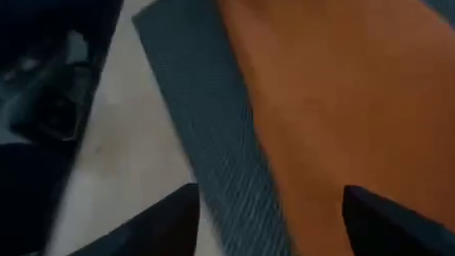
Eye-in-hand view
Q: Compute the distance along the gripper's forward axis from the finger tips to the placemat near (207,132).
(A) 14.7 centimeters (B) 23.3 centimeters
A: A
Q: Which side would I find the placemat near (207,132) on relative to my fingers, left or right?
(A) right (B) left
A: B
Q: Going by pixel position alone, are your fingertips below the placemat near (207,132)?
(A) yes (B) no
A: A
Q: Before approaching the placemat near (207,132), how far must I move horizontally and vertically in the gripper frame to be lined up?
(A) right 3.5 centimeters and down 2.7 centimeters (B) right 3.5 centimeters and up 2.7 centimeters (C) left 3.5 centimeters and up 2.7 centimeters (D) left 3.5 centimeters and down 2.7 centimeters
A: D
